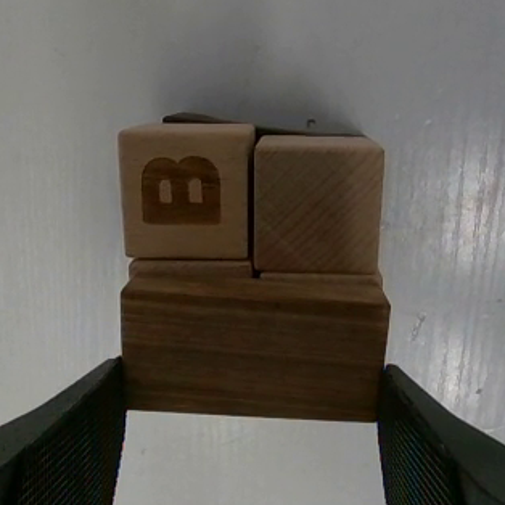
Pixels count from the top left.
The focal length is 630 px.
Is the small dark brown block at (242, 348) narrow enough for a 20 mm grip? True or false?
false
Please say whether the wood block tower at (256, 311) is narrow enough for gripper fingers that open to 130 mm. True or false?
true
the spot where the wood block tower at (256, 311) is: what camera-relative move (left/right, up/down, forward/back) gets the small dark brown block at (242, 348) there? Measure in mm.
3 mm right, 8 mm up, 3 mm back
